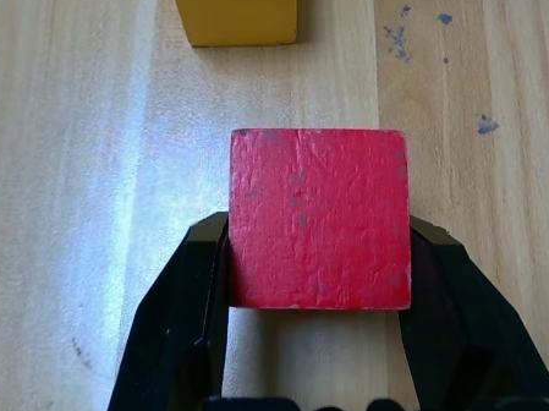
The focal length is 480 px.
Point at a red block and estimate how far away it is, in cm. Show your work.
Location: (318, 195)
Endpoints: (230, 219), (408, 219)
Size in pixels = 408 - 230 = 178 px
Actual size ≈ 3.9 cm
Depth = focal length · actual size / size in pixels = 480 · 3.9 / 178 = 10.5 cm
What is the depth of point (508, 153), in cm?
15.6
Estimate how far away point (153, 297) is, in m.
0.09
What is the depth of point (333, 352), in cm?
14.2
